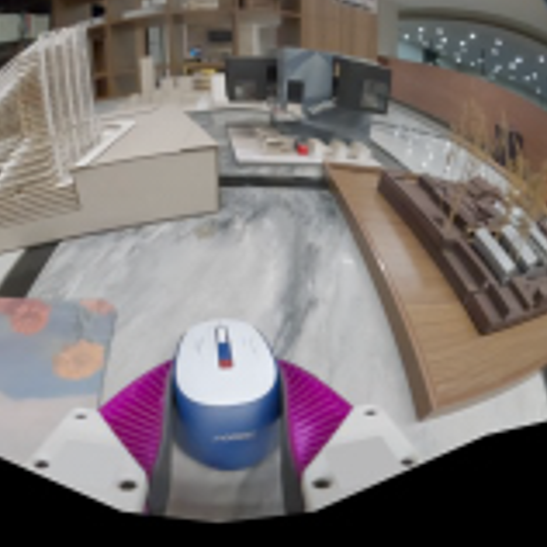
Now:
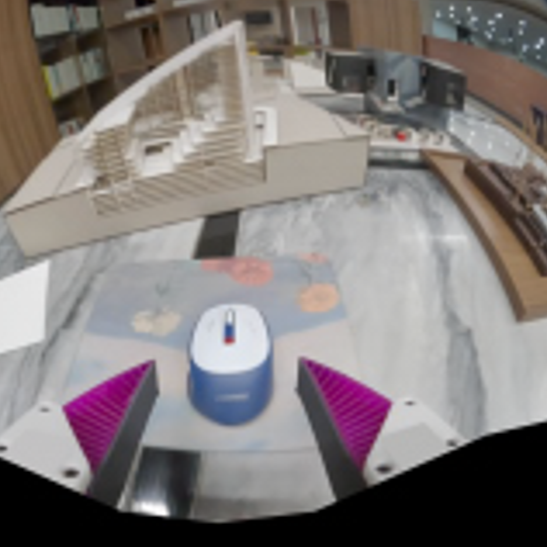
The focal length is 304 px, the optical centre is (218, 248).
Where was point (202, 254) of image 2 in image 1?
[2, 291]
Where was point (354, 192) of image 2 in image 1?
[201, 218]
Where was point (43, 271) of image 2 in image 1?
out of view
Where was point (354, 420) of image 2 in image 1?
on the gripper
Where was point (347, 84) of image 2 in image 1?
[243, 92]
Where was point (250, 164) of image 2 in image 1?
[61, 188]
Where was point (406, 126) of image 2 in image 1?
[310, 136]
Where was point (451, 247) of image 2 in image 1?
[318, 296]
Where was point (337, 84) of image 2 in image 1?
[231, 93]
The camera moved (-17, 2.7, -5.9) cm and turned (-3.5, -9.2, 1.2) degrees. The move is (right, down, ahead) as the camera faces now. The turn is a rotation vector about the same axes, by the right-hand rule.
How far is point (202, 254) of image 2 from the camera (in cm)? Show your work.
Same point in image 1: (2, 291)
Lens distortion: too large to triangulate
Depth: about 35.9 cm
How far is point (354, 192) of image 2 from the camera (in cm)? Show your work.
Same point in image 1: (201, 218)
Lens distortion: too large to triangulate
Depth: about 42.8 cm
